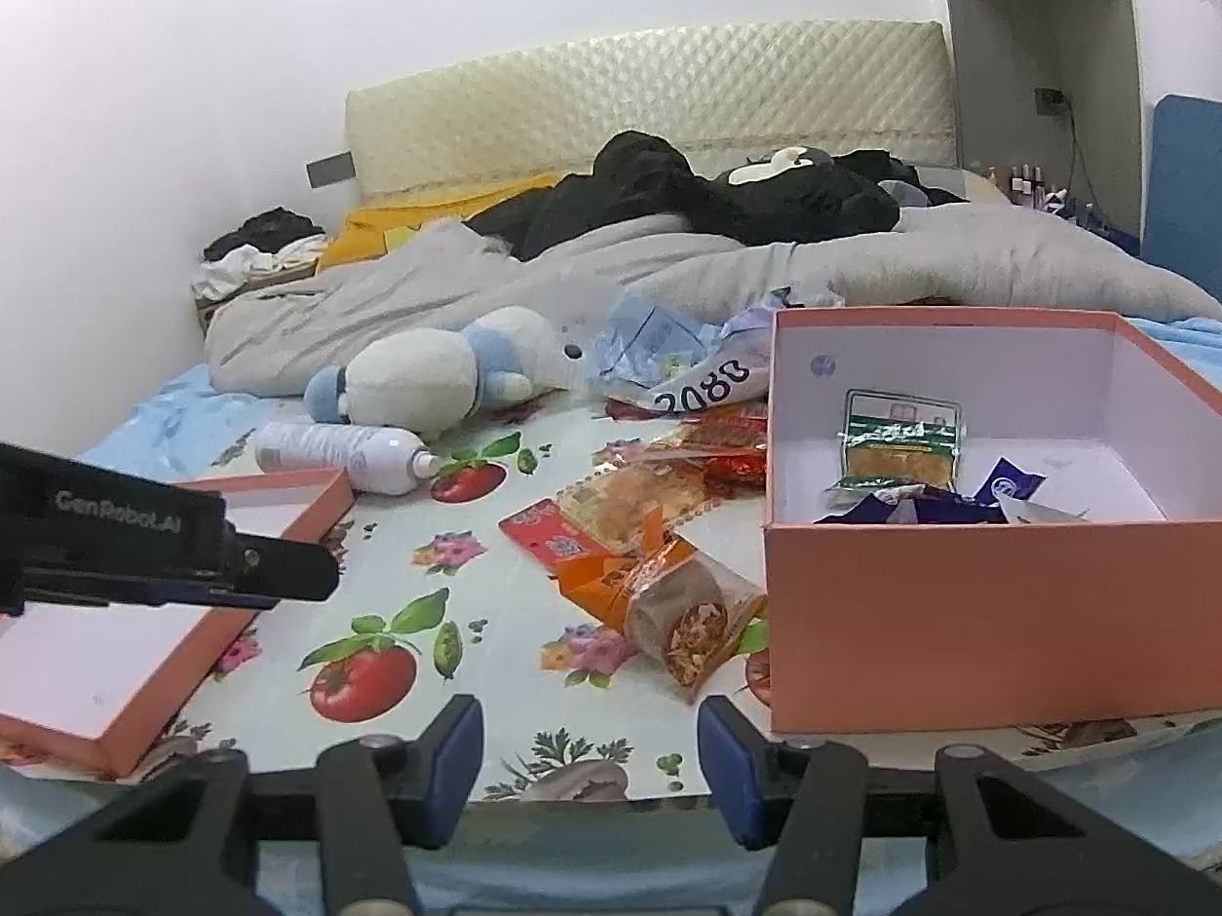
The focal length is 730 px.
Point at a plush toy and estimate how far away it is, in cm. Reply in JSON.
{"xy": [423, 382], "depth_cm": 65.0}
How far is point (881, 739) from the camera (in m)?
0.321
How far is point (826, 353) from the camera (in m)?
0.560
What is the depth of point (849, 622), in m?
0.292
